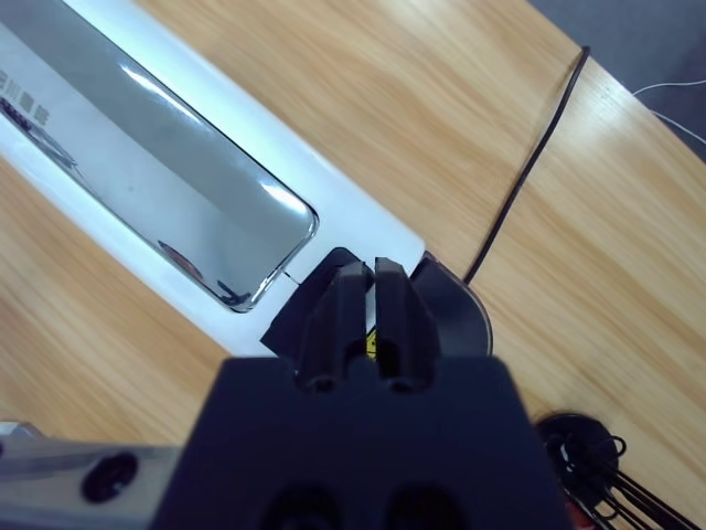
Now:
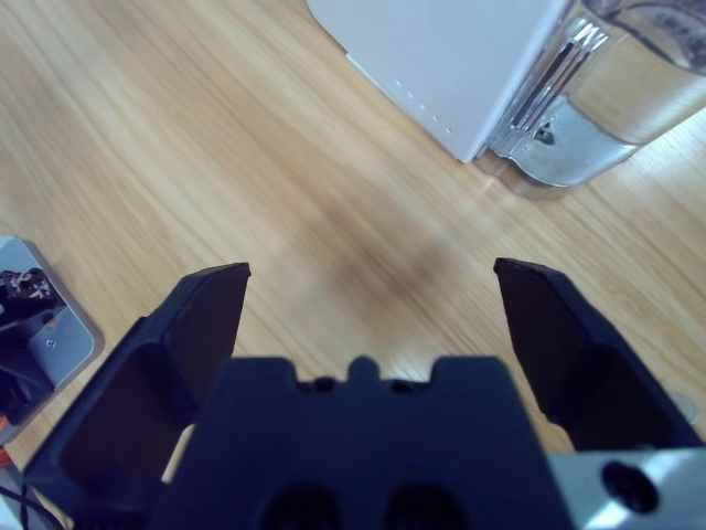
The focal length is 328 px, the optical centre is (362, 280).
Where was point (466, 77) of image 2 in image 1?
hidden
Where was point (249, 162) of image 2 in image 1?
[171, 353]
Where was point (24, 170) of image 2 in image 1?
[8, 371]
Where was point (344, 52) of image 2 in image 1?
hidden
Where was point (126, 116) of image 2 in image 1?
[73, 325]
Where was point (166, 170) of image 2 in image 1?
[112, 364]
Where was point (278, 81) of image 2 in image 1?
hidden
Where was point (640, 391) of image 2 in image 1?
on the gripper
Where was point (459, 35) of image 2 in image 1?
hidden
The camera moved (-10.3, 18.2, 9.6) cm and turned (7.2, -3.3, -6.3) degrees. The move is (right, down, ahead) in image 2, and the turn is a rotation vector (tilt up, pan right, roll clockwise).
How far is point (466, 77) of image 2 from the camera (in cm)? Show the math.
Same point in image 1: hidden, so can't triangulate
Estimated depth ≈ 17.1 cm
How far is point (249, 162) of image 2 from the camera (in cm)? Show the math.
Same point in image 1: (171, 353)
Lens distortion: small
Without the rotation = (171, 353) rotated by (-7.2, 3.3, 6.3) degrees = (181, 374)
Disparity in y = 374 - 162 = 212 px
Pixels from centre = 374 - 280 = 94 px
Depth = (focal length × move down - pixels from centre × move ahead) / disparity = (328 × 18.2 - 94 × 9.6) / 212 = (5969.6 - 902.4) / 212 = 5067.2 / 212 = 23.9 cm
